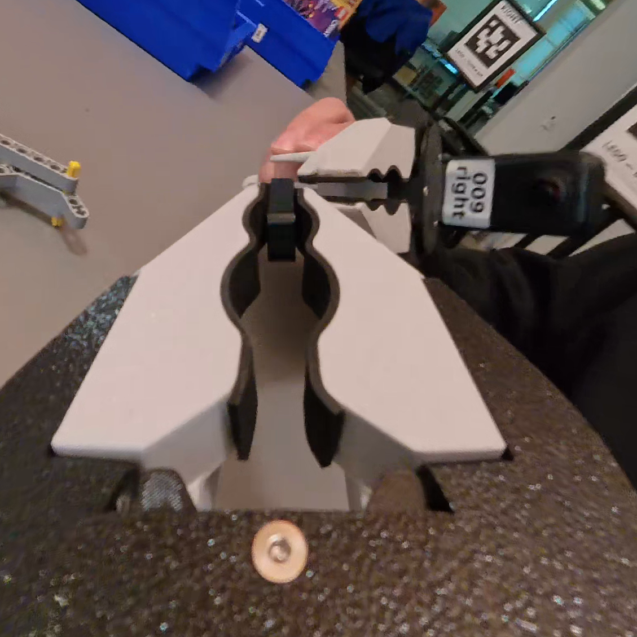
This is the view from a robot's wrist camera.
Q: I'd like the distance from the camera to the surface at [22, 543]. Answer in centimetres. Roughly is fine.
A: I'd estimate 6 centimetres.
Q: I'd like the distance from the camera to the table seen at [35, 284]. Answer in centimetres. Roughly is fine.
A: I'd estimate 19 centimetres.
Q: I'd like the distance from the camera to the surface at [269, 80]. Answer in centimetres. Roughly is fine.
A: I'd estimate 61 centimetres.
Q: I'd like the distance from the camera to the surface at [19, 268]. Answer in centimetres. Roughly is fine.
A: I'd estimate 19 centimetres.
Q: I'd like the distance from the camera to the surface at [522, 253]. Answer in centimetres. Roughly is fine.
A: I'd estimate 44 centimetres.
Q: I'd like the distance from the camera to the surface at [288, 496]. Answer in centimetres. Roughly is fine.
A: I'd estimate 22 centimetres.
